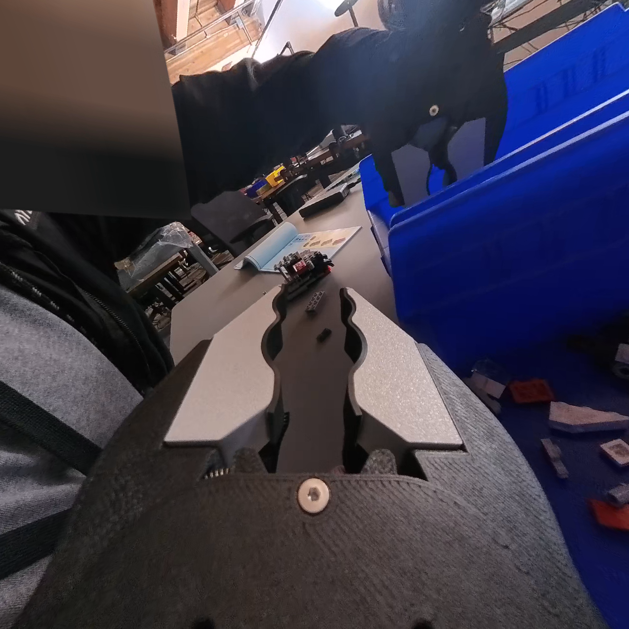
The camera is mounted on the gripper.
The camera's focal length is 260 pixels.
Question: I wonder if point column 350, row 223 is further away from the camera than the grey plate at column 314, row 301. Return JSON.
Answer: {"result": true}

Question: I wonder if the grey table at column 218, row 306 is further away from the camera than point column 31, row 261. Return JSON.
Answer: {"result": true}

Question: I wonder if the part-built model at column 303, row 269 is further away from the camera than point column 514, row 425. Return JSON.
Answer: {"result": true}

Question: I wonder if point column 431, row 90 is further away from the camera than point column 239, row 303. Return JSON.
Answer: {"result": false}

